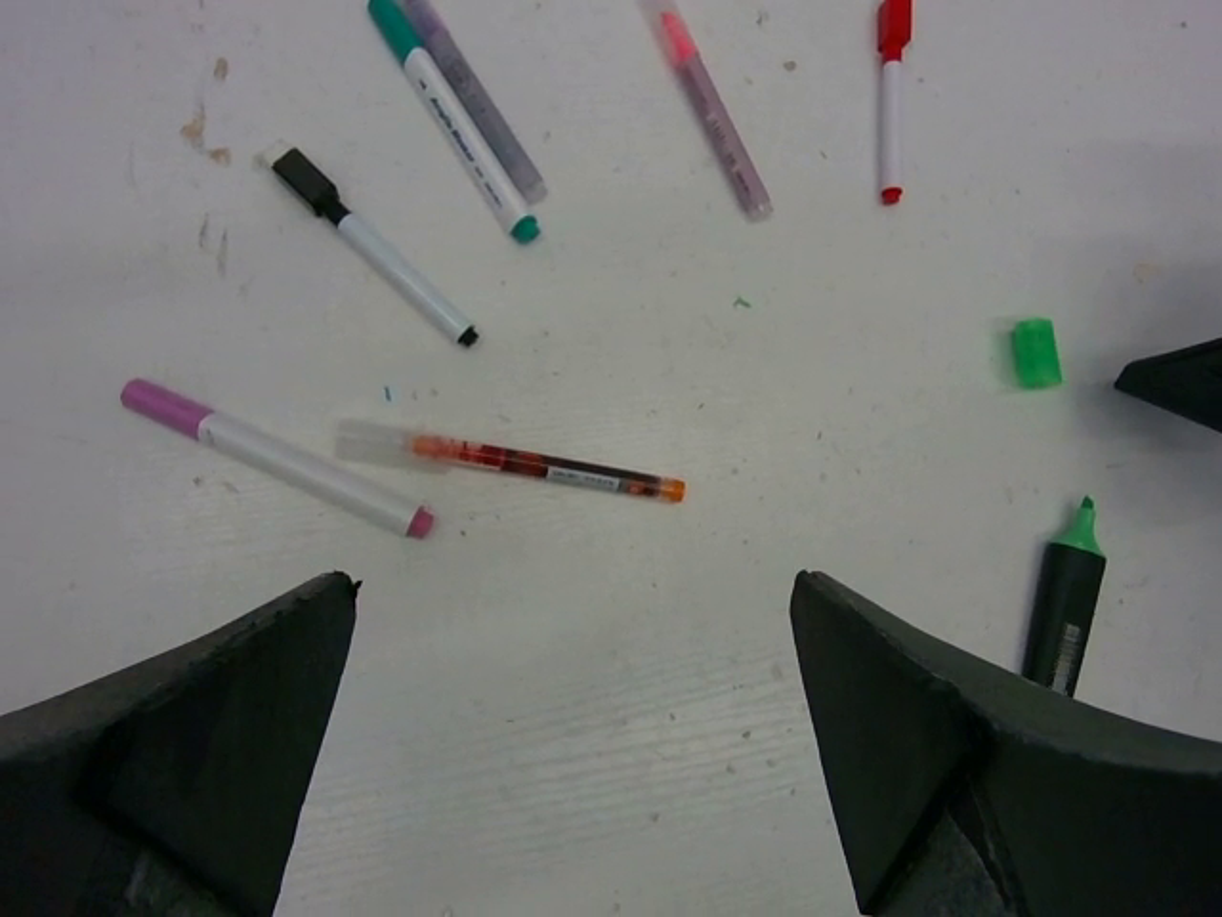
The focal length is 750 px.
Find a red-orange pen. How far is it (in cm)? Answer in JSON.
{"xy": [363, 440], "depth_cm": 29.4}
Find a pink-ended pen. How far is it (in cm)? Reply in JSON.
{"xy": [739, 163], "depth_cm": 33.7}
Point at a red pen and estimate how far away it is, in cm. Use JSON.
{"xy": [892, 48], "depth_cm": 36.2}
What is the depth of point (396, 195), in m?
0.31
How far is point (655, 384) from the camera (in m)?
0.32
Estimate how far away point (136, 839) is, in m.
0.08
